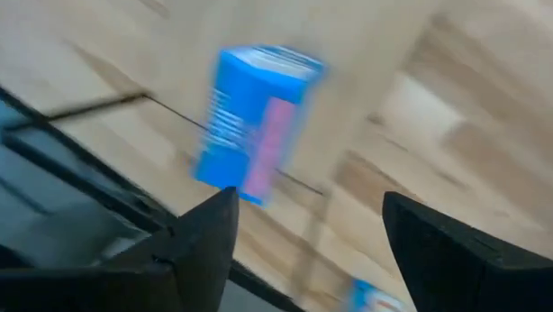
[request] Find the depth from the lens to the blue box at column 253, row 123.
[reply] 0.145 m
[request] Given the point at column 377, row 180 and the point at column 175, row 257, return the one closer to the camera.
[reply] the point at column 175, row 257
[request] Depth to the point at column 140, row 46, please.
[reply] 0.327 m
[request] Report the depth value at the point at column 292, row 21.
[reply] 0.273 m
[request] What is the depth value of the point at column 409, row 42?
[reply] 0.254 m
